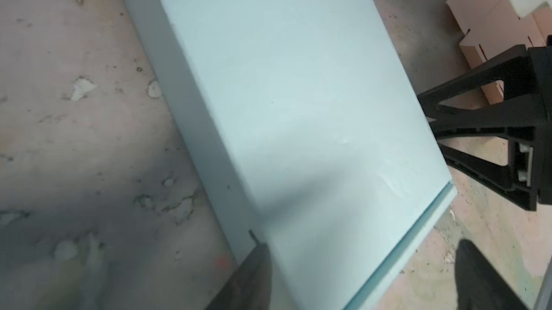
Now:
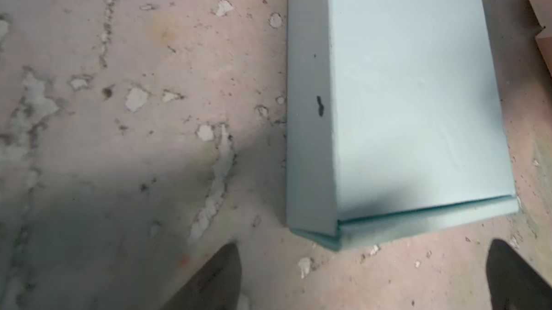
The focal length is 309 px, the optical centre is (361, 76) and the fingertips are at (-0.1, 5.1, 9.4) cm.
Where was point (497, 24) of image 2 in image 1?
[420, 38]
